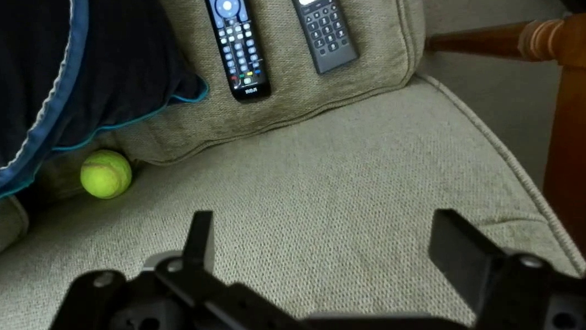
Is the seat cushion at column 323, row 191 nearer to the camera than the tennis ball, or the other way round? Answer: The seat cushion.
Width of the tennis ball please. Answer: Around 0.063 m.
